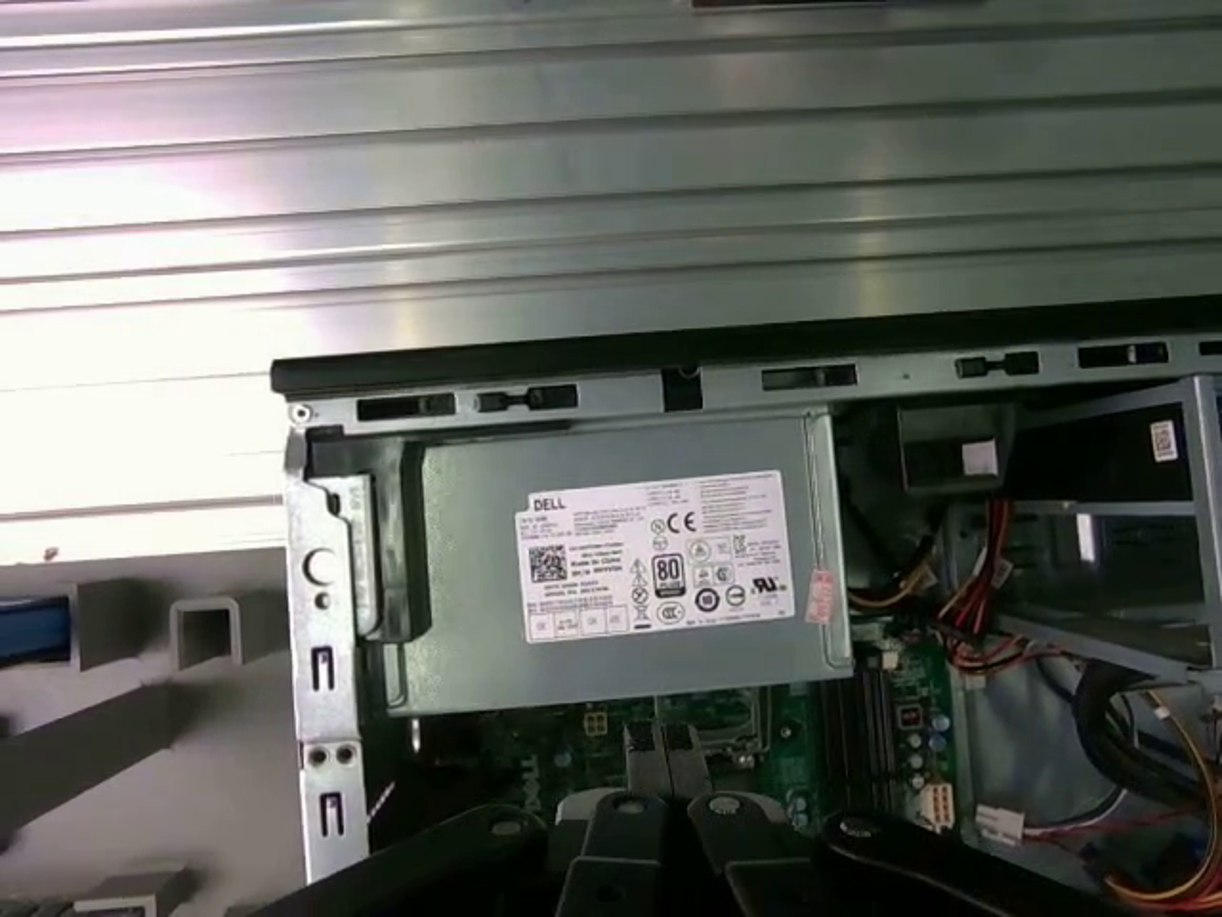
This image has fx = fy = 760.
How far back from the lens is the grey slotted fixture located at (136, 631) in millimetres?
Around 358 mm.

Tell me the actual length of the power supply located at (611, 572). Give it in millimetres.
Around 119 mm.

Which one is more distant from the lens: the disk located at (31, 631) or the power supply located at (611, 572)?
The disk.

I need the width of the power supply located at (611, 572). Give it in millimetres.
Around 76 mm.

